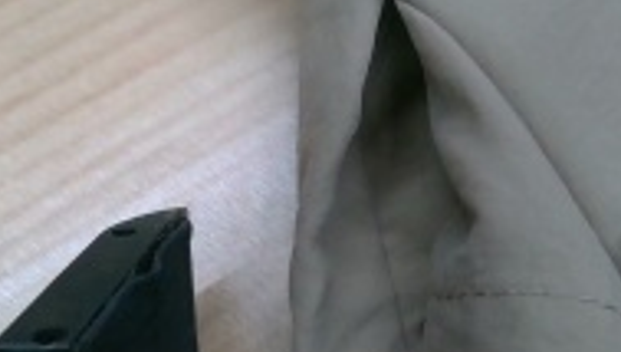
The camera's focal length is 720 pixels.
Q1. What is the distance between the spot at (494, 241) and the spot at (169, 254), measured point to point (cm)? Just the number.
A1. 4.0

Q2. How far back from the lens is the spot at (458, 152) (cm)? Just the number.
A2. 9.5

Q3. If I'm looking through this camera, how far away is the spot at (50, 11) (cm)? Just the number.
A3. 13.4

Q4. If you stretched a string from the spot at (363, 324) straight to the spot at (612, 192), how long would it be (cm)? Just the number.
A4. 4.3

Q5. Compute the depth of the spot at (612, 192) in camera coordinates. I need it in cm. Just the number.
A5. 10.3

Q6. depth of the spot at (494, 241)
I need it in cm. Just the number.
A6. 8.8

